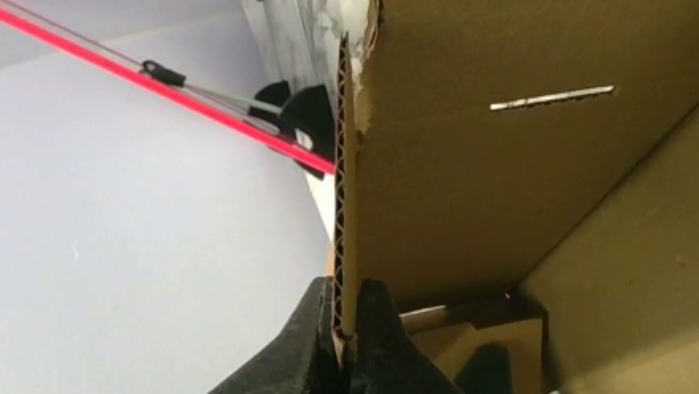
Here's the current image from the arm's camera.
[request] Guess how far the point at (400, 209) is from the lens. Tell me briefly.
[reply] The camera is separated from the point at (400, 209) by 178 mm.
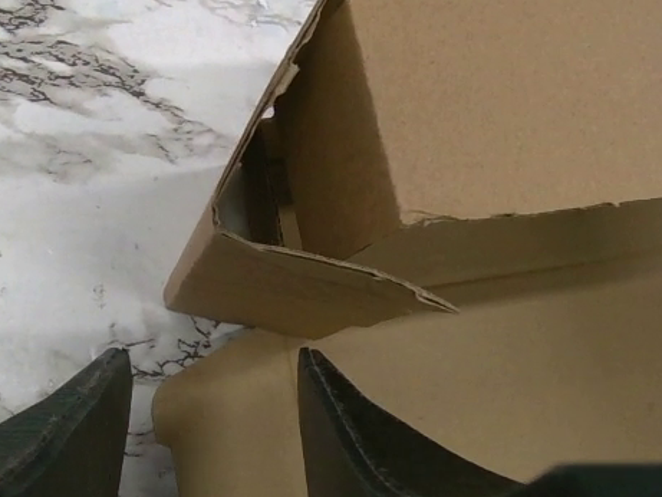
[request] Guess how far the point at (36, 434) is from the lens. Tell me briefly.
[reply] The camera is separated from the point at (36, 434) by 85 mm.
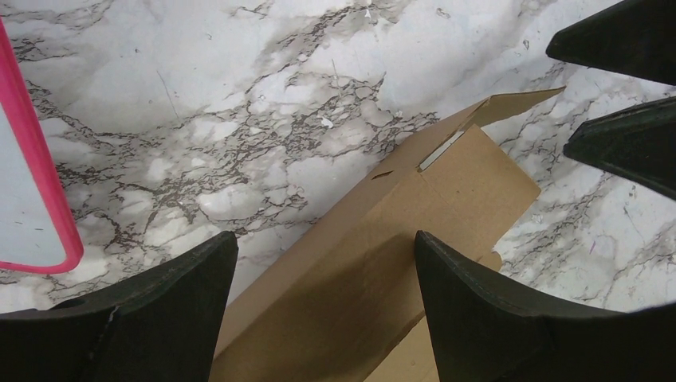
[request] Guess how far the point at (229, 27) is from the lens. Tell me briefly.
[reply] The camera is separated from the point at (229, 27) by 223 mm.
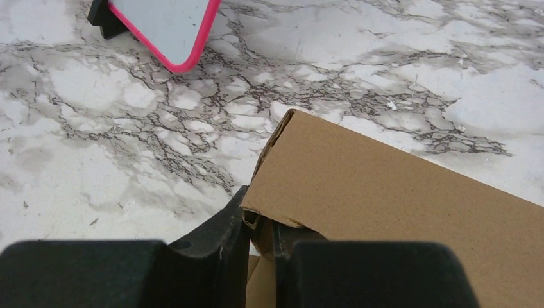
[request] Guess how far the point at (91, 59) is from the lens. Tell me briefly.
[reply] The camera is separated from the point at (91, 59) by 265 mm.
